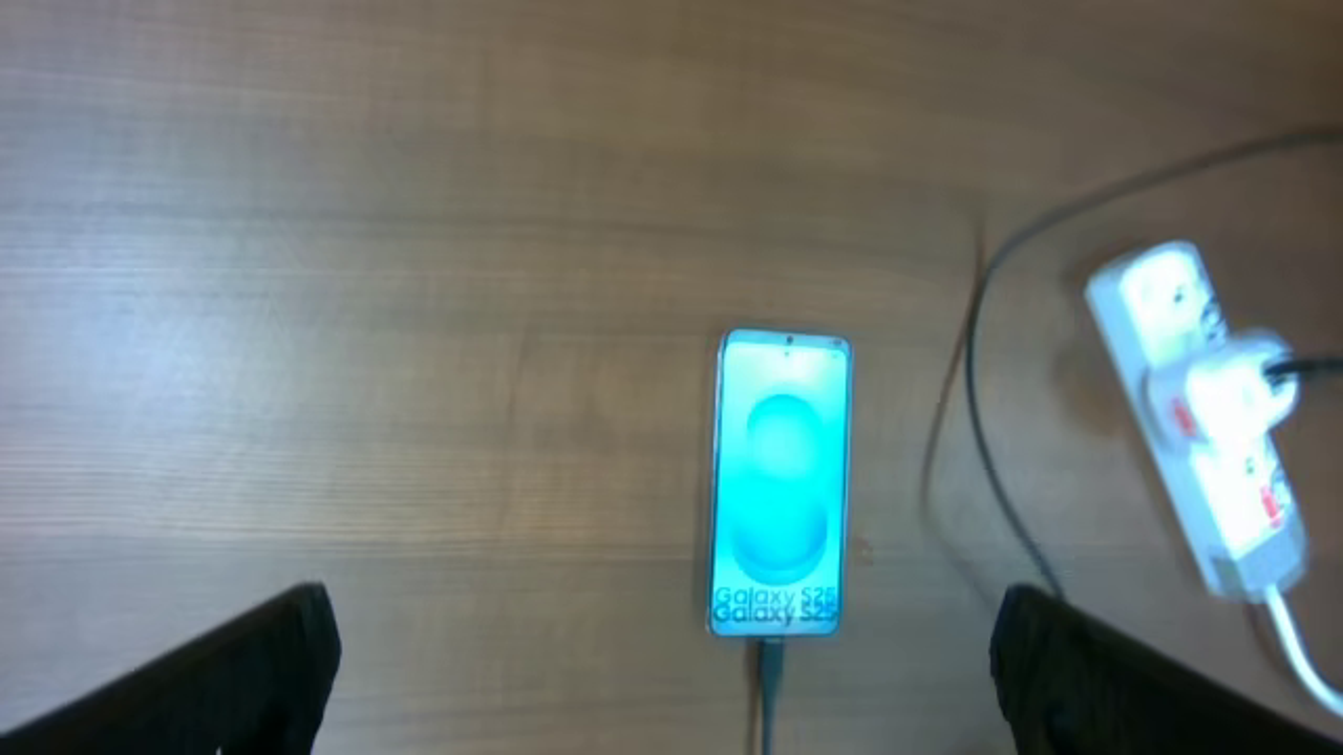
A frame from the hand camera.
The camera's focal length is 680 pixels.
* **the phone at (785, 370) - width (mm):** 69
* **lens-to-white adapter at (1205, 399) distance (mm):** 346
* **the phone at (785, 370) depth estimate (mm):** 344
